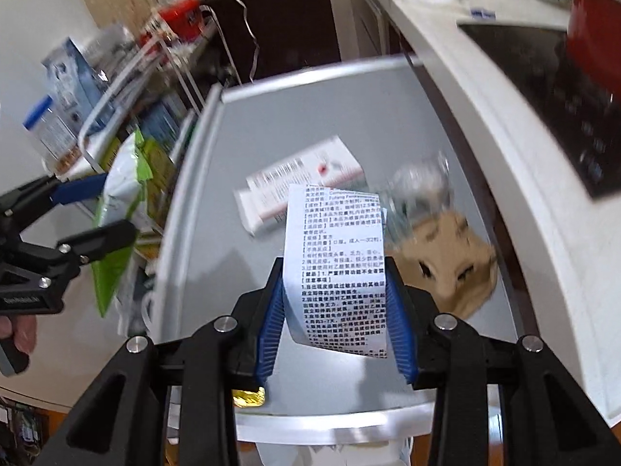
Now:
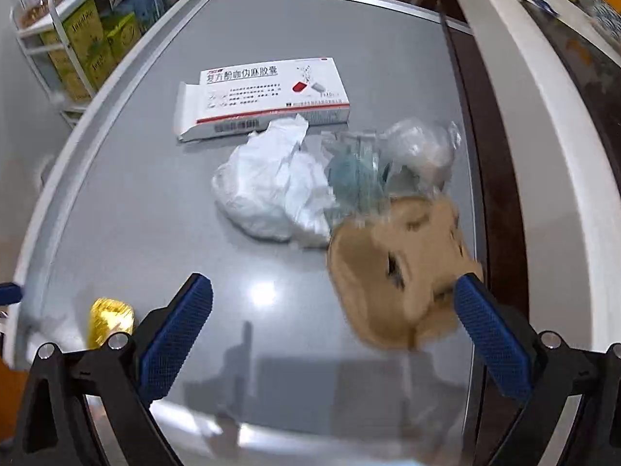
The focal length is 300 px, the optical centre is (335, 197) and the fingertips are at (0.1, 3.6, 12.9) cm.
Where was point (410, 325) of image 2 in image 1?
[449, 303]
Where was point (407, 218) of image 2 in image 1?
[425, 234]
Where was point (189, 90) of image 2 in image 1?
[244, 197]
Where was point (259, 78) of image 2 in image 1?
[292, 172]
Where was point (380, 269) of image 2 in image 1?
[418, 273]
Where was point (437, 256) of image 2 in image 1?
[452, 252]
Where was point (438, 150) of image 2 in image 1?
[433, 179]
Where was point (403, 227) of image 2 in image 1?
[424, 241]
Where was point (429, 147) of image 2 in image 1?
[426, 180]
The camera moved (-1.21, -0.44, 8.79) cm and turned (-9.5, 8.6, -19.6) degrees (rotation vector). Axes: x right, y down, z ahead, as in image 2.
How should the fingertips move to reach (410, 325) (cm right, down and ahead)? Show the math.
In image 1: (449, 303)
Lens distortion: too large to triangulate
Estimated depth: about 16.5 cm
Right of the camera: about 4.5 cm
Down from the camera: about 7.7 cm
From the fingertips = (right, down, depth) - fingertips = (4.5, 7.7, 16.5) - (0.1, 3.6, 12.9) = (4.4, 4.1, 3.6) cm
Between the fingers? no
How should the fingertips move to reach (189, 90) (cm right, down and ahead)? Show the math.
In image 1: (244, 197)
Lens distortion: too large to triangulate
Estimated depth: about 24.3 cm
Right of the camera: about -13.7 cm
Down from the camera: about -10.0 cm
From the fingertips = (right, down, depth) - fingertips = (-13.7, -10.0, 24.3) - (0.1, 3.6, 12.9) = (-13.8, -13.6, 11.4) cm
Between the fingers? no
